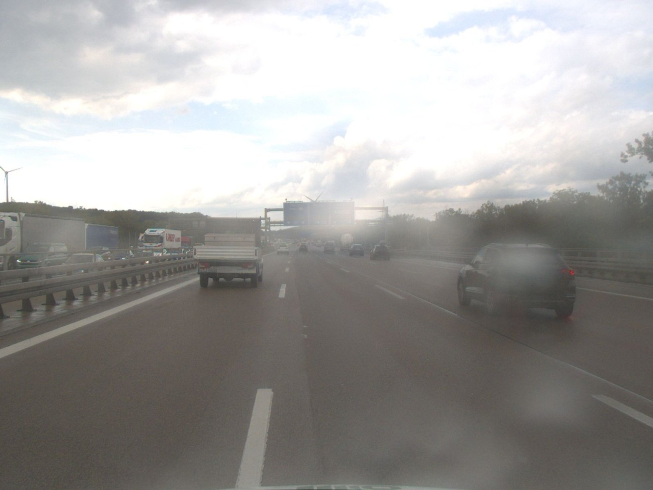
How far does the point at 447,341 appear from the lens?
33.8 feet

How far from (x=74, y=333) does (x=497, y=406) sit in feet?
24.3

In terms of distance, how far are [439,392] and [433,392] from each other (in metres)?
0.07

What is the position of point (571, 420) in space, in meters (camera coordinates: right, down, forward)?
(2.17, 1.48, 5.86)

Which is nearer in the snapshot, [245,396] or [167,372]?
[245,396]

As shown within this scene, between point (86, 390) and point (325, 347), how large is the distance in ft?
12.9

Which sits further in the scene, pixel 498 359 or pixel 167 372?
pixel 498 359

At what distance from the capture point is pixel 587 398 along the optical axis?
671cm

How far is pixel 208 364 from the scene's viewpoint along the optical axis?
26.9ft

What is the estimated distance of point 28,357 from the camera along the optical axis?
854 cm

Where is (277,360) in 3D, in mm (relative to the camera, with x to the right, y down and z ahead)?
(-640, 1439, 8587)

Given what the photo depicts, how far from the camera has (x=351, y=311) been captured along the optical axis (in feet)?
48.8

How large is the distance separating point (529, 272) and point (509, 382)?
5.70 metres

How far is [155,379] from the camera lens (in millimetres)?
7317

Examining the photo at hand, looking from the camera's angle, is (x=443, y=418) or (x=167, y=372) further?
(x=167, y=372)

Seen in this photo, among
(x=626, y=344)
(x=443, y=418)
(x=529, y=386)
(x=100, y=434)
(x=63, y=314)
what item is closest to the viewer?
(x=100, y=434)

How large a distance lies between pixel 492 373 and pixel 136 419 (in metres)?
4.25

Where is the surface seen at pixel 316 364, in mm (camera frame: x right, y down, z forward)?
(-120, 1425, 8255)

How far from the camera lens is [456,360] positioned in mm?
8774

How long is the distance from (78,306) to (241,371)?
8.44 m

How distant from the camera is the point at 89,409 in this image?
5963 millimetres

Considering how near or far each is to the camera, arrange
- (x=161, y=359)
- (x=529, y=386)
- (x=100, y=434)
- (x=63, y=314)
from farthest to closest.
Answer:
(x=63, y=314) → (x=161, y=359) → (x=529, y=386) → (x=100, y=434)

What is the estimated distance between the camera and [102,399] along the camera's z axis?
632 cm
